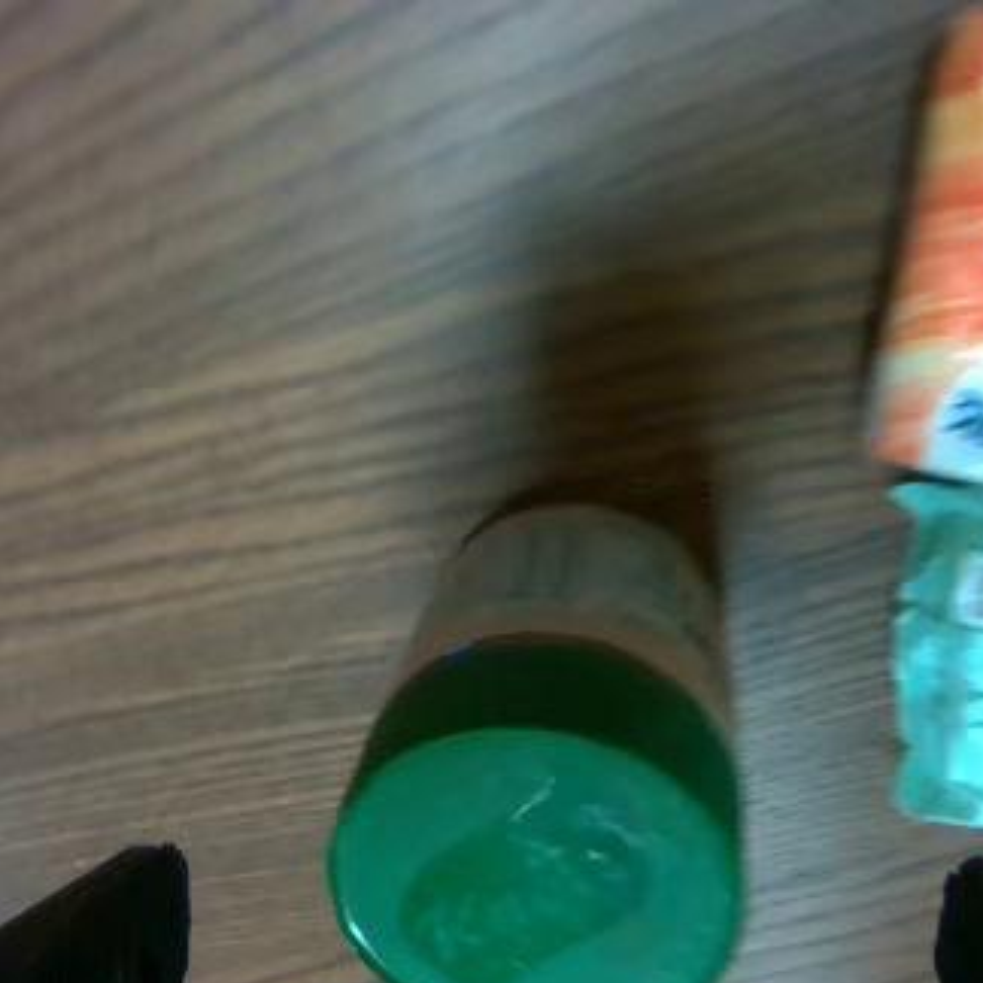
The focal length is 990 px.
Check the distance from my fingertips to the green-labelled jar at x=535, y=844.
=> Approx. 5.2 centimeters
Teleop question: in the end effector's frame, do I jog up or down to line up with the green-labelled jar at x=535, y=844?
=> Down
